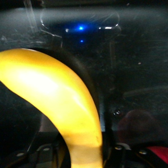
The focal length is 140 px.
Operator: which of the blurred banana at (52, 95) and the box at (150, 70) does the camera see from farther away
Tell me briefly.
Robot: The box sits farther back.
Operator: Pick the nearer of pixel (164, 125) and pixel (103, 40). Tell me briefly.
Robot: Pixel (103, 40) is nearer.
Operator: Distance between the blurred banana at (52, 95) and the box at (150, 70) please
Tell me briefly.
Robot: Roughly 90 millimeters in a straight line.
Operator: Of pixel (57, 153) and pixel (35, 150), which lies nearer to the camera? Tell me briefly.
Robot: It's pixel (57, 153).
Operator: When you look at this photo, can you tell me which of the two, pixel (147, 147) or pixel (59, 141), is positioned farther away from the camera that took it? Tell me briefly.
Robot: Probably pixel (147, 147).
